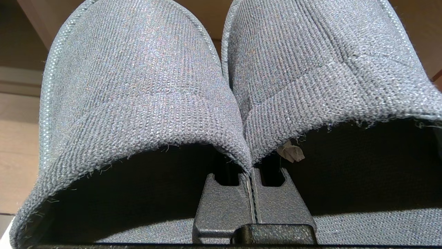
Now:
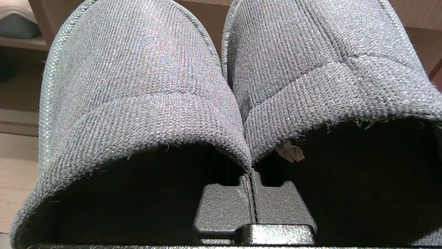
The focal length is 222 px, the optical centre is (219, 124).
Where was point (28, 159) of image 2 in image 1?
[22, 121]
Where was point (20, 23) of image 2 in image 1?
out of view
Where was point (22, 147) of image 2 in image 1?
[14, 107]
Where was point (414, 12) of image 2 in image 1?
out of view
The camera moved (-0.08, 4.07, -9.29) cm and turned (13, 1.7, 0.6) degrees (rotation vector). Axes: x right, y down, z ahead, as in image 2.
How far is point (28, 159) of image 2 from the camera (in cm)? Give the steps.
Match in image 1: (22, 121)
Lens distortion: small
With the camera's turn undone = (22, 121) rotated by (-13, -1.7, -0.6) degrees = (5, 175)
Disparity in x = 5 - 28 = -23 px
Pixels from centre = 5 - 219 = -214 px
Depth = (focal length * move right - pixels from centre * move ahead) / disparity = (222 * (-0.08) - (-214) * (-9.29)) / (-23) = (-17.76 - 1988.06) / (-23) = -2005.82 / (-23) = 87.2 cm
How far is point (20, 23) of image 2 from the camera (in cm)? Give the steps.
Match in image 1: out of view, so can't triangulate
Depth by eye: about 69.3 cm
